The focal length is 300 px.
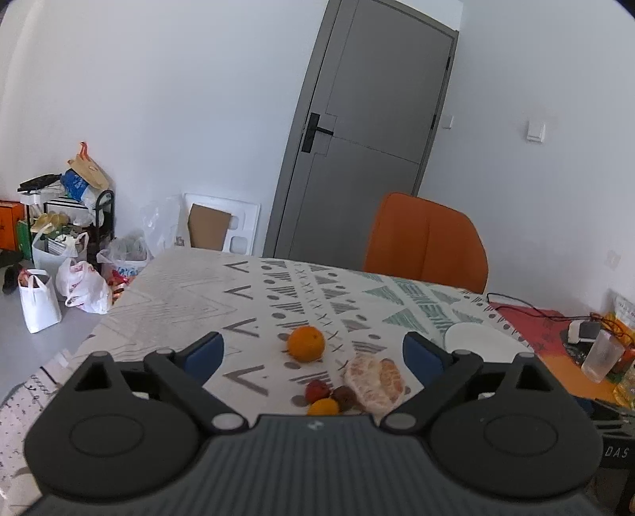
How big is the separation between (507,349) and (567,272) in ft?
2.254

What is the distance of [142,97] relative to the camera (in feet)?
4.133

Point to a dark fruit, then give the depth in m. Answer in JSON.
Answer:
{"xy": [343, 397], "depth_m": 0.261}

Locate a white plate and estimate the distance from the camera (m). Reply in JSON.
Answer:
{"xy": [482, 346], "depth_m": 0.402}

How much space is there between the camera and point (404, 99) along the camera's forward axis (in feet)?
5.085

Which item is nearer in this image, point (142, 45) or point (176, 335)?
point (176, 335)

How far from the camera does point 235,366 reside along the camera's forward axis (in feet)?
0.917

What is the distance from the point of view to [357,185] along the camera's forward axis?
173.3 cm

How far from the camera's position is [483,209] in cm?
122.4

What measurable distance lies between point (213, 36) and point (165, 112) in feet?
1.703

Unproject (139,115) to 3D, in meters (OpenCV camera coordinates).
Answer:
(-1.004, -0.854, 1.305)

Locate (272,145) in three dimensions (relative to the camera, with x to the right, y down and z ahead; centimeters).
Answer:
(-24.1, -67.3, 155.6)

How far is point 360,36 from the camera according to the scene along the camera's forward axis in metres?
1.336

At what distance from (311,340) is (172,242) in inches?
52.93

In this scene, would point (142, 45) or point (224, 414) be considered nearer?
point (224, 414)

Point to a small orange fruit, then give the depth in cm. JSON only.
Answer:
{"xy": [324, 407], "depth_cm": 24.5}

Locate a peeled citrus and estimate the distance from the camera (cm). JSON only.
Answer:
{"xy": [374, 382], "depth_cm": 29.0}

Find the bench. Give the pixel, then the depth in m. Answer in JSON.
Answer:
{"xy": [191, 302], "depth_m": 0.360}

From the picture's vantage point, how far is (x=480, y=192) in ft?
4.125

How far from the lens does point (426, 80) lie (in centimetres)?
151.2

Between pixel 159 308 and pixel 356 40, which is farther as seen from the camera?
pixel 356 40

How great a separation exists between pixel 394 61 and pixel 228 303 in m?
1.765
